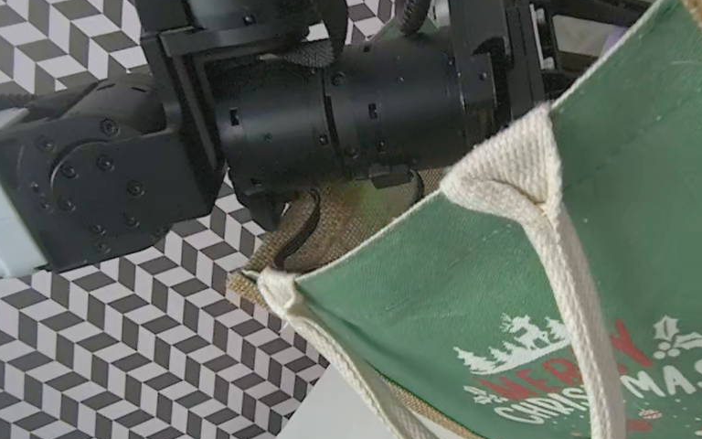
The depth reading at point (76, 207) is 25.4 cm.
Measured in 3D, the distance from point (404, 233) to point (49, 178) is 14.7 cm.
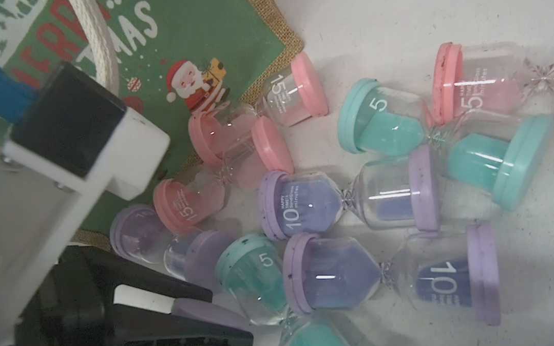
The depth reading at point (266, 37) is 30.3 cm.
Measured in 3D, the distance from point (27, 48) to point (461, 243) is 24.7 cm.
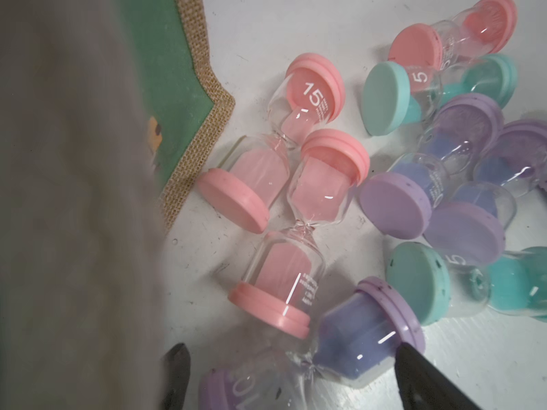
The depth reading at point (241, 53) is 23.3 cm.
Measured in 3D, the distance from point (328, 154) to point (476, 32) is 20.8 cm.
